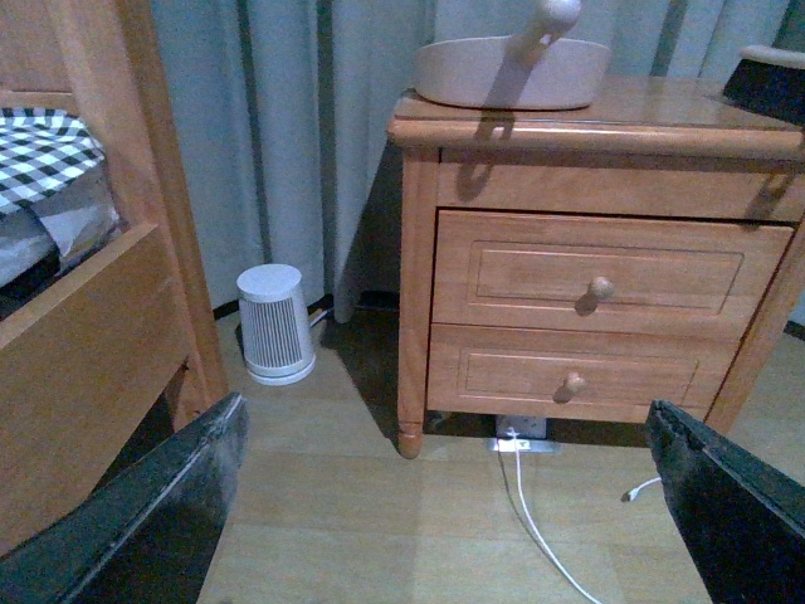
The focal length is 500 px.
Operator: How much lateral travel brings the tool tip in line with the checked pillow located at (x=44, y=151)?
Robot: Left 287 mm.
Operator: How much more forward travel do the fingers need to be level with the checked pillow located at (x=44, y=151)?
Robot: 321 mm.
